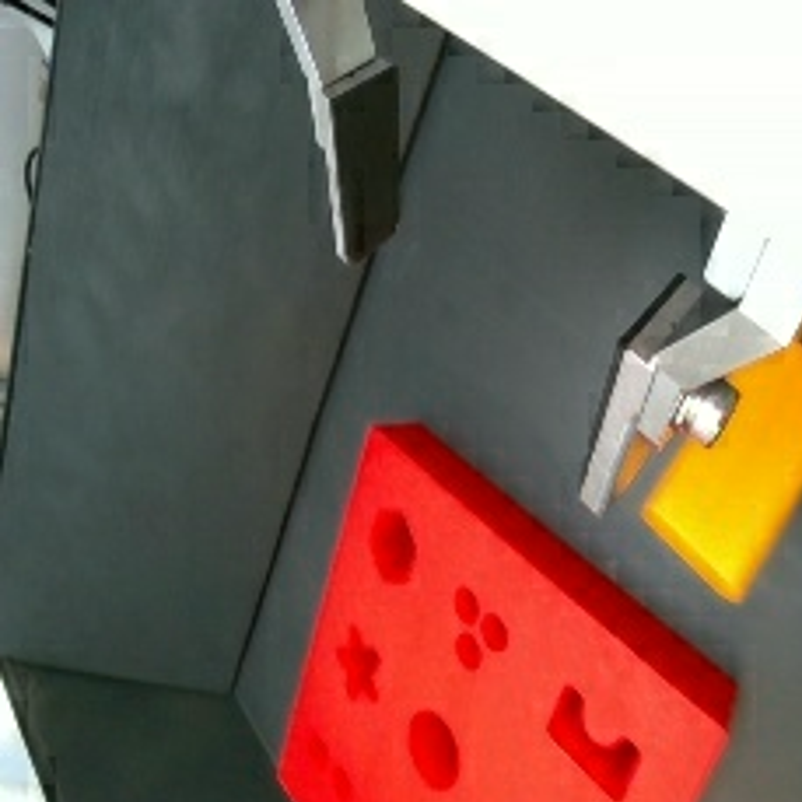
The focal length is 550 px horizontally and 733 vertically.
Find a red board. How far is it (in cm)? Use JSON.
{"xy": [481, 709], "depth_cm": 31.2}
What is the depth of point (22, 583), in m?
0.447
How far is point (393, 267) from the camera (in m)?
0.393
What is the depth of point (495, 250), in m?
0.348
